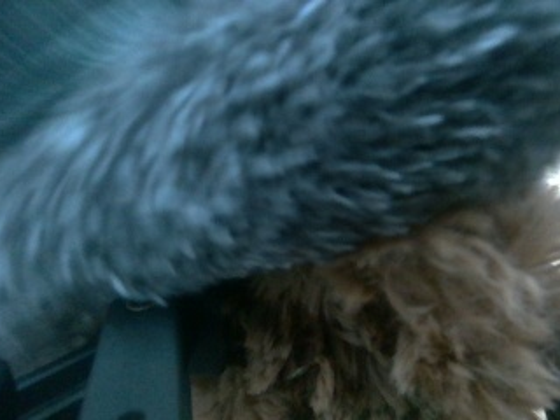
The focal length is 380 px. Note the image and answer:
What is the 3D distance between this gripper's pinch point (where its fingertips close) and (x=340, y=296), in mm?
42

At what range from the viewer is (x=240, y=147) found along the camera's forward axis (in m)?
0.064

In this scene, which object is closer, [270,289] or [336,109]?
[336,109]

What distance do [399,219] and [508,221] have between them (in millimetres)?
20

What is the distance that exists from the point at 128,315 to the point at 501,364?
0.067 metres

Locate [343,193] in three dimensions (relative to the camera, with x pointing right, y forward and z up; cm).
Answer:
(1.1, 6.3, 0.3)

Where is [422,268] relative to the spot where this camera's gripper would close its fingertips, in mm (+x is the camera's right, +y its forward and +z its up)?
(6, -45, -4)

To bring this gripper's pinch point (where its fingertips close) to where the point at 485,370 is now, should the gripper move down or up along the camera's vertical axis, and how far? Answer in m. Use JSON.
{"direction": "down", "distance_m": 0.021}

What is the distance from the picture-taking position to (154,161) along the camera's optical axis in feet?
0.229

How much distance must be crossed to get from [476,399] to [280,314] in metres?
0.039

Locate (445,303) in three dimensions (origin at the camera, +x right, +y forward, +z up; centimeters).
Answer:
(2.9, 6.5, -1.7)

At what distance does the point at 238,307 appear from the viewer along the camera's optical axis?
80 millimetres

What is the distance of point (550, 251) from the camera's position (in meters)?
0.065

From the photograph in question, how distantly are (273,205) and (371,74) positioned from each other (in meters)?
0.026

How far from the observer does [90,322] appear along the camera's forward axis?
81 mm

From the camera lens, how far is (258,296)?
0.079 meters

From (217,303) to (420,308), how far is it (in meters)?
0.041

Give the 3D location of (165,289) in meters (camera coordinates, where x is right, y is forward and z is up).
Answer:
(-0.022, 0.075, -0.015)

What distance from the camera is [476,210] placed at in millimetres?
65

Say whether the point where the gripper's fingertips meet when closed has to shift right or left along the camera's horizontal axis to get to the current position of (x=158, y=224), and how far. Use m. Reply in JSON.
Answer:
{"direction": "left", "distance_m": 0.041}

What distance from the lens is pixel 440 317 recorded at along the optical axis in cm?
6.5

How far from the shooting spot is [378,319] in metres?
0.070

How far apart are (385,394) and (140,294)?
0.050 metres
